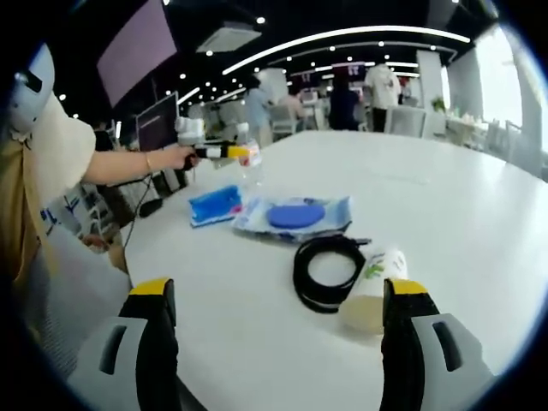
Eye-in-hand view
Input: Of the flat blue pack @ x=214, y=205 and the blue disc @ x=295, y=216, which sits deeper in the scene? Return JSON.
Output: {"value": "flat blue pack"}
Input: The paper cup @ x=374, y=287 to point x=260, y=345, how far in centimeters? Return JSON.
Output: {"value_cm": 13.2}
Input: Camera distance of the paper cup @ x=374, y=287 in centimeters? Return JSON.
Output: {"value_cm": 12.8}
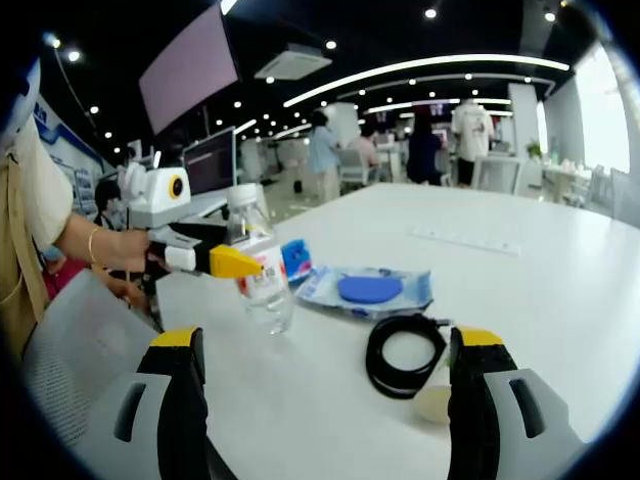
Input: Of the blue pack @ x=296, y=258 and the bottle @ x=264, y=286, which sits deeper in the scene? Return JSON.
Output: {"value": "blue pack"}
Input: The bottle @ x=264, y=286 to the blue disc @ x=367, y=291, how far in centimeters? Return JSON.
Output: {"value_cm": 17.7}
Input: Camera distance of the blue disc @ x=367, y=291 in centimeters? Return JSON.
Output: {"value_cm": 32.9}
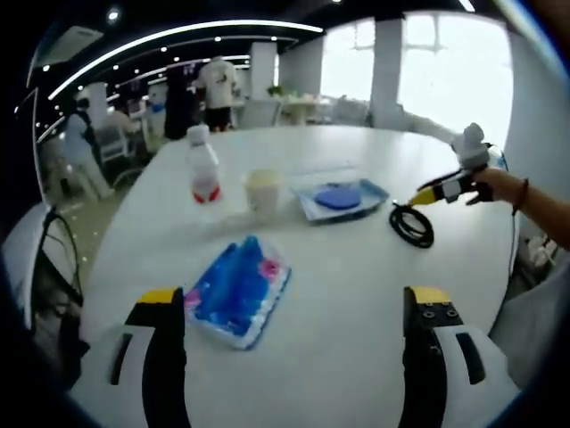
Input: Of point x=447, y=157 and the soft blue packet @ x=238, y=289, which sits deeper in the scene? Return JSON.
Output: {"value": "point x=447, y=157"}
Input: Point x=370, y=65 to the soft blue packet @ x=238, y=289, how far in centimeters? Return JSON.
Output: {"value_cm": 368.5}
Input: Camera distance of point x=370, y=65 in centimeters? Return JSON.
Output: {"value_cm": 226.5}
